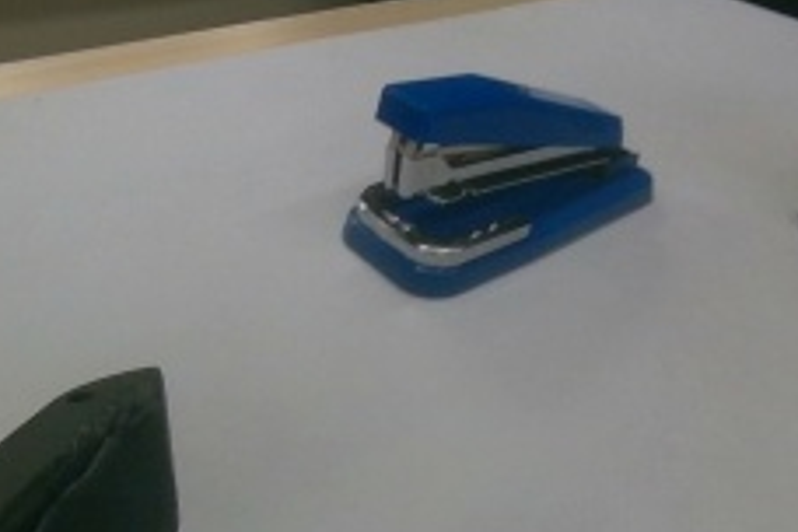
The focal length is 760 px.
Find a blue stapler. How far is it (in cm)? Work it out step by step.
Pixel: (512, 169)
Edges: (480, 280), (527, 90)
Span in pixels = sqrt((527 - 480)^2 + (280 - 90)^2) = 196 px
Actual span: about 6.8 cm
Distance from the camera = focal length * actual span / span in pixels = 760 * 6.8 / 196 = 26.4 cm
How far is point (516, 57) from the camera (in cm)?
44.5
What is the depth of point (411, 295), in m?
0.26
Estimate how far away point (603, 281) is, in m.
0.28
